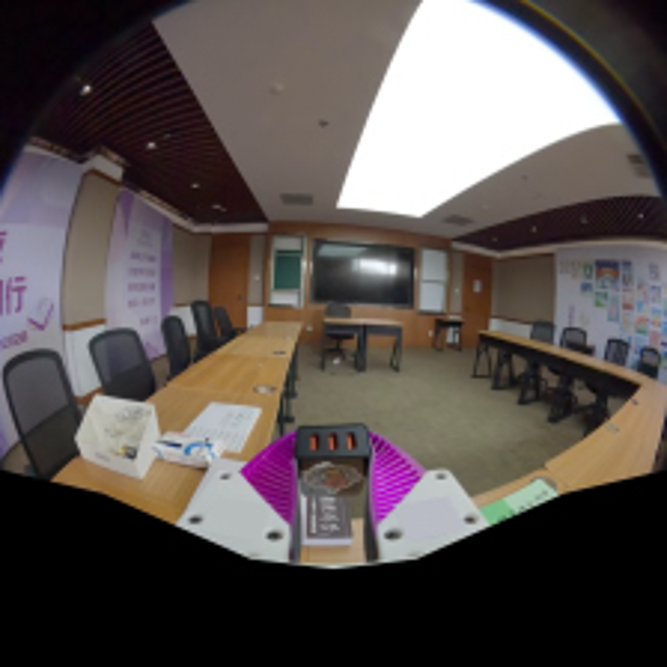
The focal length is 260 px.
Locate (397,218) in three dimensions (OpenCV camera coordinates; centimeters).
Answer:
(124.8, -222.6, 467.2)

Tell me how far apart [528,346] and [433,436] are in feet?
5.680

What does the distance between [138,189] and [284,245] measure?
11.252ft

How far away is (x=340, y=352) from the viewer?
15.407 feet

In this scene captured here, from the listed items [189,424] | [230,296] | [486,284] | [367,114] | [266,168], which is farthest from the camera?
[486,284]

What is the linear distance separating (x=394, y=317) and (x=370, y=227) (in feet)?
6.911

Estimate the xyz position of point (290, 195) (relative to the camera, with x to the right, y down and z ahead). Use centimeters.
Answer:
(-68.0, -214.6, 363.8)

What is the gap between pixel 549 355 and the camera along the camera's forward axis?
2106mm

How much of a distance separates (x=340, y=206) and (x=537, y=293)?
4.735 meters

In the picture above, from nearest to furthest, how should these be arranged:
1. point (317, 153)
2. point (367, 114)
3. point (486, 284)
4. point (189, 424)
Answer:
point (189, 424), point (367, 114), point (317, 153), point (486, 284)

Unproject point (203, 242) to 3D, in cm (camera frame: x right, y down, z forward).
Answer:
(-295.2, -203.9, 515.1)

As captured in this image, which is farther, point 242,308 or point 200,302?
point 242,308

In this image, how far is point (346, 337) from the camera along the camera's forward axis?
454.7cm

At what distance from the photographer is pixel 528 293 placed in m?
4.854

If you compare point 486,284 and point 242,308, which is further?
point 486,284

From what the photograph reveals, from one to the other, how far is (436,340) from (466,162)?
4582 millimetres

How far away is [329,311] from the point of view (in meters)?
4.881

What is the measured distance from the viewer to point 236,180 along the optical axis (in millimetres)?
2943

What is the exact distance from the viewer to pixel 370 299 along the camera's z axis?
5.706m

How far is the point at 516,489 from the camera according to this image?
1.235 feet

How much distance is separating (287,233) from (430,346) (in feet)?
13.903

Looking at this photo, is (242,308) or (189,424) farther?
(242,308)

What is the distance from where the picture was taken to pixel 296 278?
18.098 ft
